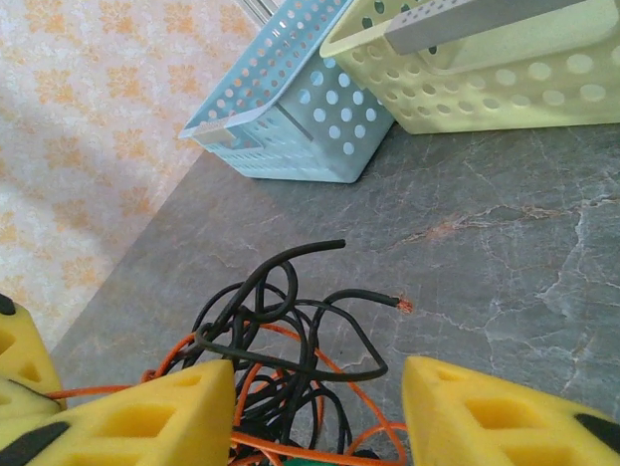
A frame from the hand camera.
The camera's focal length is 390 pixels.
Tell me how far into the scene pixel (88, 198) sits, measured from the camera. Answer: 24.1 inches
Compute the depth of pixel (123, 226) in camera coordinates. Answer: 25.5 inches
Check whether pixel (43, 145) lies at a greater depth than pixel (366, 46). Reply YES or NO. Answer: YES
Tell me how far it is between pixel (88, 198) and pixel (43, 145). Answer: 3.8 inches
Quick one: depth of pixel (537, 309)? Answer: 5.5 inches
